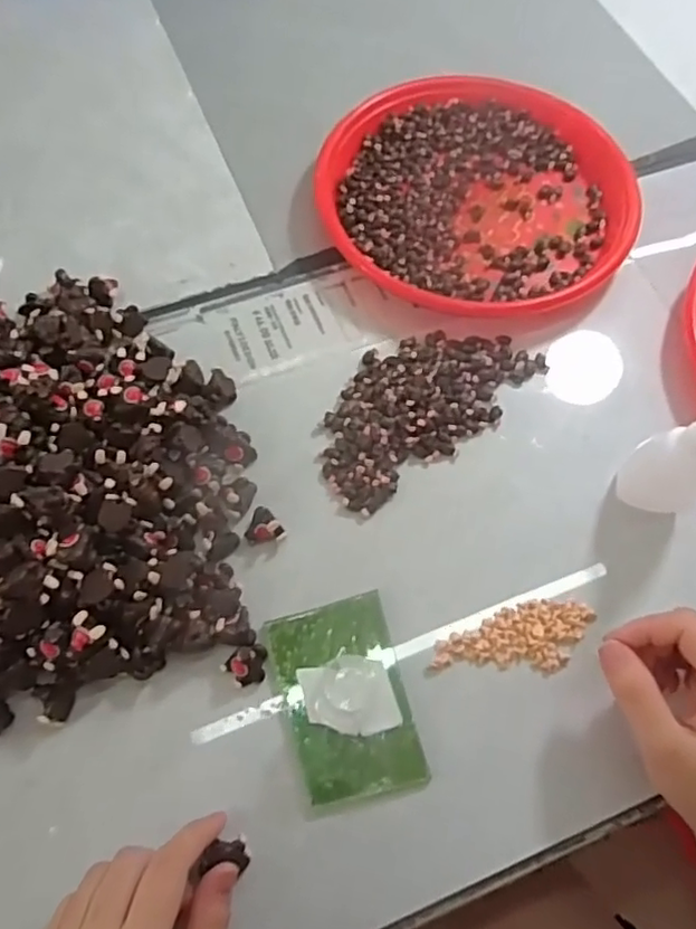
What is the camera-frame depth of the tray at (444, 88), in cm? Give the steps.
Edges: (314, 197), (641, 197)
Real size parallel to the image plane ≈ 25.6 cm
Size in the image = 641 - 314 = 327 px
Focal length ≈ 670 px
Distance = focal length * real size / size in the image = 670 * 25.6 / 327 = 52.5 cm
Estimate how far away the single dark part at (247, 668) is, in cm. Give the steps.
Edges: (223, 665), (264, 665)
Real size parallel to the image plane ≈ 2.3 cm
Size in the image = 264 - 223 = 41 px
Distance = focal length * real size / size in the image = 670 * 2.3 / 41 = 37.6 cm
